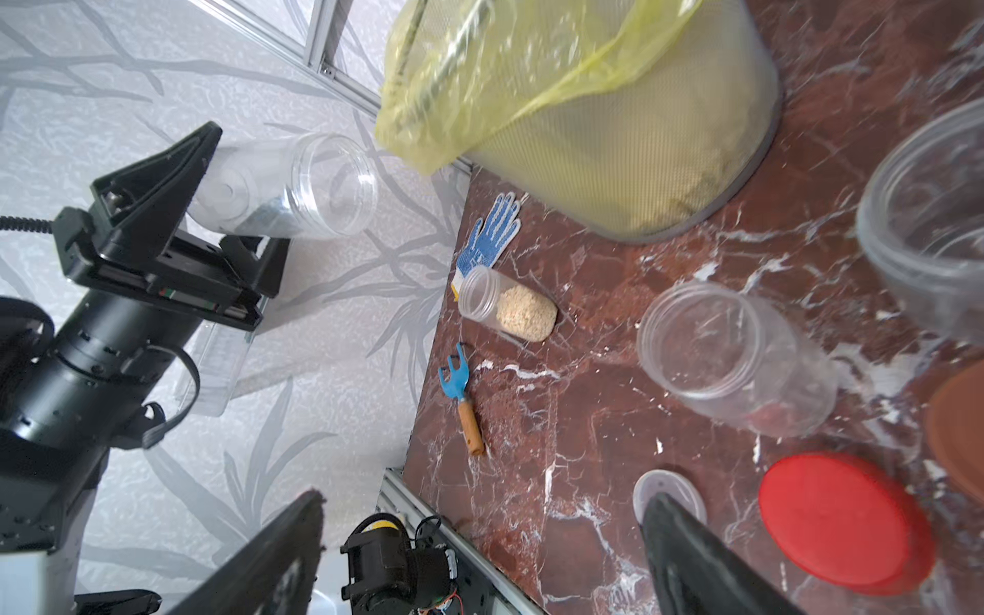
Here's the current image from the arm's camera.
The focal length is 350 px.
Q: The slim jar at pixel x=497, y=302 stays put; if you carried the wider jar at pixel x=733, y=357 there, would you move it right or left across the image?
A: Left.
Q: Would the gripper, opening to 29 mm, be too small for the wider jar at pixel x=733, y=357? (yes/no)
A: Yes.
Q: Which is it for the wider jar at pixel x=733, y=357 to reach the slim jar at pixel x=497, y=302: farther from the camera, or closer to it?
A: Farther.
